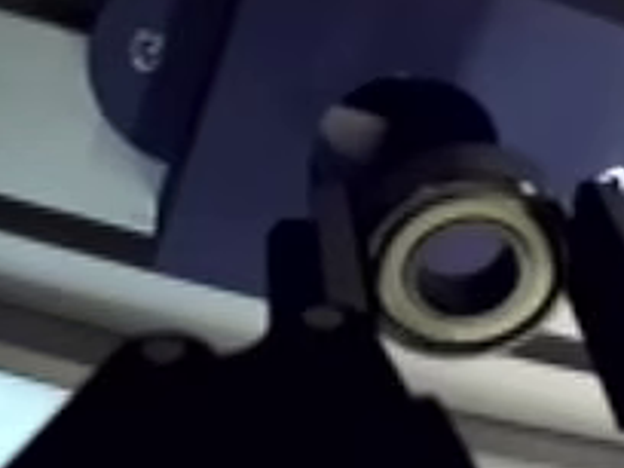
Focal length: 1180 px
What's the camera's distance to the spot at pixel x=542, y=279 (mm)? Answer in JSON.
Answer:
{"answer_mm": 180}
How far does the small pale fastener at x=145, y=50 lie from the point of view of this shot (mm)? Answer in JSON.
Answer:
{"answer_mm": 214}
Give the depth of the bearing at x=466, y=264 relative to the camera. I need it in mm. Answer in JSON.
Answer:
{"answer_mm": 186}
